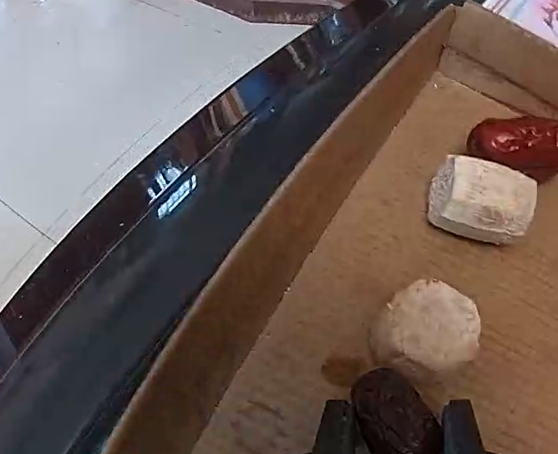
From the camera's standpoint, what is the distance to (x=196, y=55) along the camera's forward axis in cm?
138.9

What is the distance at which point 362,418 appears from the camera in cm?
11.8

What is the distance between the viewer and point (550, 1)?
1.011 ft

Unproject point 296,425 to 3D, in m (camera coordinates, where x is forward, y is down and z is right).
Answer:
(0.128, 0.052, 0.003)

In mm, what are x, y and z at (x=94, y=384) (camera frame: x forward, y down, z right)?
(140, 44, -56)

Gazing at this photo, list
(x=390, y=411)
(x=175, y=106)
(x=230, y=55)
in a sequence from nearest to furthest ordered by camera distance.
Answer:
(x=390, y=411) → (x=175, y=106) → (x=230, y=55)

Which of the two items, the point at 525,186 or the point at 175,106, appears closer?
the point at 525,186

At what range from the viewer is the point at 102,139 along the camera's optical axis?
118.8 cm

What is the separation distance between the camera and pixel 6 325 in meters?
0.152

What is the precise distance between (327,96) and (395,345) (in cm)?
12.2

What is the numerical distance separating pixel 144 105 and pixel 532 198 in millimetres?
1230

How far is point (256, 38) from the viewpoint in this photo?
145.9 centimetres

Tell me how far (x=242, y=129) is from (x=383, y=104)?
0.058m

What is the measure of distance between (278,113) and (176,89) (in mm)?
1173

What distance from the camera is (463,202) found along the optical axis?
0.151m

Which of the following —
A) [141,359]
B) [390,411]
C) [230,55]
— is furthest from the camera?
[230,55]

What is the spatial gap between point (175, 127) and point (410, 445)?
1186mm

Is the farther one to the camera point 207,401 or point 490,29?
point 490,29

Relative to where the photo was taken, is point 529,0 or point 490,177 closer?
point 490,177

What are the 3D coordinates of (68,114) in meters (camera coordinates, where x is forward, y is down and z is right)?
(1.230, -0.291, -0.551)

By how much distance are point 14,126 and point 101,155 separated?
295 mm

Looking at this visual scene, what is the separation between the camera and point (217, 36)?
1.452 meters

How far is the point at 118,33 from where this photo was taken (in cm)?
143.4
